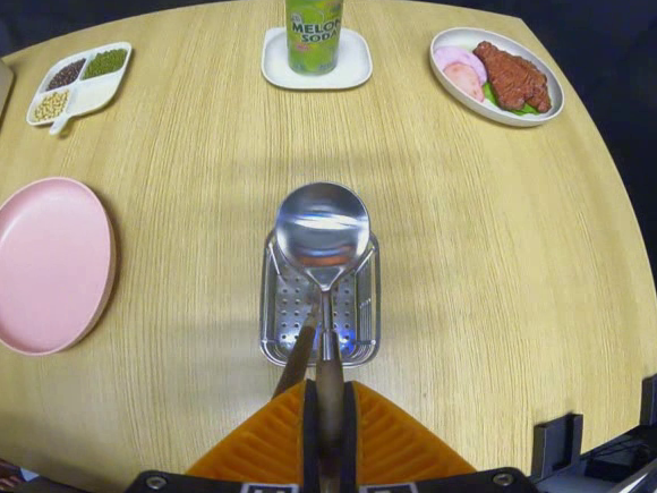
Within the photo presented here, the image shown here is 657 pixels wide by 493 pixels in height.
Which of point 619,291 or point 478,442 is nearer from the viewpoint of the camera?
point 478,442

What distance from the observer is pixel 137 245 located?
1.094 feet

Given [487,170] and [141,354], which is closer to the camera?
[141,354]

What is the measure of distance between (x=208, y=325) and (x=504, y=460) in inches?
12.42

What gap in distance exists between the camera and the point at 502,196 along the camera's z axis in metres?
0.360

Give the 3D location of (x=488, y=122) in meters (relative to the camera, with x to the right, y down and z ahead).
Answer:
(0.193, -0.169, 0.395)

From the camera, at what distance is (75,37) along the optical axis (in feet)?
1.536

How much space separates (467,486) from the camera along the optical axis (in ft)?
0.209

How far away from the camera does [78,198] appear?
1.084ft

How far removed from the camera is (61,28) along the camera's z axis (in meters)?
0.517

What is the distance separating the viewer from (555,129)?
0.398m

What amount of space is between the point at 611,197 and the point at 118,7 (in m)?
0.938

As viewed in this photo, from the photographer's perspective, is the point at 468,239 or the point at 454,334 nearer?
the point at 454,334

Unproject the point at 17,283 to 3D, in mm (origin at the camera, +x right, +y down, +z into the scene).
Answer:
(-341, 51, 300)

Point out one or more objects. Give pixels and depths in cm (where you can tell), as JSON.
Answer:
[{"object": "spoon", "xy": [323, 235]}, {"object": "pale wood-grain table", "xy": [503, 245], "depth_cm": 34.1}, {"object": "wire cutlery holder", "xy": [281, 312]}, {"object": "green bottle", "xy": [314, 17], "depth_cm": 30.9}, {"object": "pink plate", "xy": [45, 264], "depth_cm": 31.2}]

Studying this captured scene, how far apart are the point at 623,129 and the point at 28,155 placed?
3.378 feet

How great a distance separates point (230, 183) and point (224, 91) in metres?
0.154

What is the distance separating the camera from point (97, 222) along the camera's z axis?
1.062ft
